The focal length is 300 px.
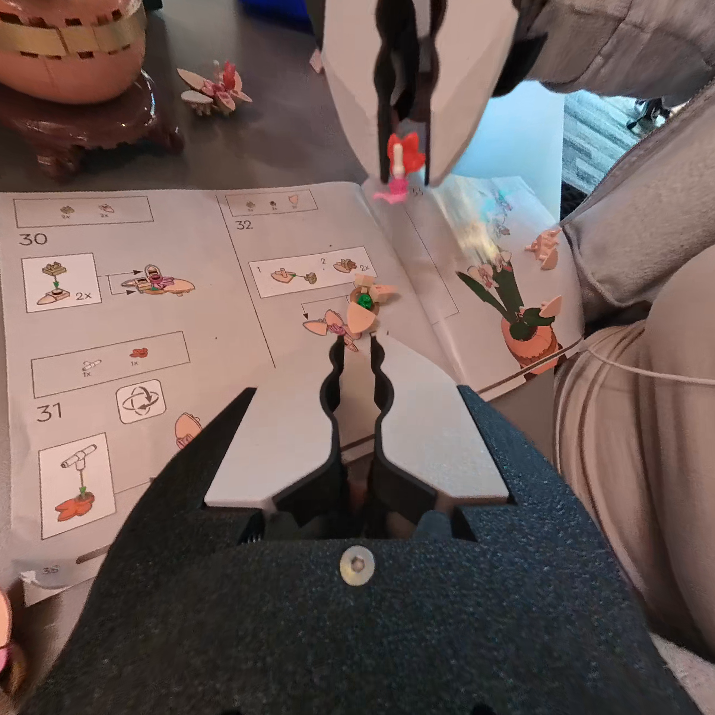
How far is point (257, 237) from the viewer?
7.04 inches

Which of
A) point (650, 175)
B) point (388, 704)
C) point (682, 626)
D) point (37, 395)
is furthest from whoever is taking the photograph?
point (650, 175)

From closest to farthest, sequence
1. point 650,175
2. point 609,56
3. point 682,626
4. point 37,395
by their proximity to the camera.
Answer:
point 37,395 < point 682,626 < point 609,56 < point 650,175

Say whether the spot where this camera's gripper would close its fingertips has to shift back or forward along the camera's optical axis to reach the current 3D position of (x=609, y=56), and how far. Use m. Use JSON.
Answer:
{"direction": "forward", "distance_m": 0.053}

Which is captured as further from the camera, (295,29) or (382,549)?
(295,29)

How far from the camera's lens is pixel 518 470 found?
0.069 metres

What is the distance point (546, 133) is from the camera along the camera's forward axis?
0.357 meters

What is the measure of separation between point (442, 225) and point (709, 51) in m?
0.200

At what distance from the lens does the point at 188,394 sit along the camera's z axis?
0.134 m

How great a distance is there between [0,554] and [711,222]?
39.9 centimetres

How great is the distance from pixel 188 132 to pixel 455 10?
173mm

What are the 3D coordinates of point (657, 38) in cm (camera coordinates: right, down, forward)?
(19.0, -20.2, 19.0)

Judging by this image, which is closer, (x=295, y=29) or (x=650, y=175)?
(x=650, y=175)

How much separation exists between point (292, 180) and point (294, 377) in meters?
0.167

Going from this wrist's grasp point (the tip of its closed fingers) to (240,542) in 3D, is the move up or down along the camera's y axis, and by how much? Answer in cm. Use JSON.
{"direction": "down", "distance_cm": 4.4}

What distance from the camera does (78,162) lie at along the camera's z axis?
0.510 ft

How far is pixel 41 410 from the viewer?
117 millimetres

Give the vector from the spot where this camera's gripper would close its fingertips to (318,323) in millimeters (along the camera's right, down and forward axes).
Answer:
(-22, -10, 24)

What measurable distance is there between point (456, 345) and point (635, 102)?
435.7 centimetres

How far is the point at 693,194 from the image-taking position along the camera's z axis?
202 millimetres

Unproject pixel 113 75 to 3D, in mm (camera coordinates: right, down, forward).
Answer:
(-110, -127, 135)

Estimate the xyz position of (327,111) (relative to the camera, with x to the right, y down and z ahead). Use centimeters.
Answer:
(-2.5, -20.3, 24.7)

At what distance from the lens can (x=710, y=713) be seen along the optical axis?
108 mm

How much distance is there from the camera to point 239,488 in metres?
0.066

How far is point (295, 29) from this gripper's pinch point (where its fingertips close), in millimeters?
335

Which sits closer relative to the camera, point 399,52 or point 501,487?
point 501,487

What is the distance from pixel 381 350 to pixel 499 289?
0.506 ft
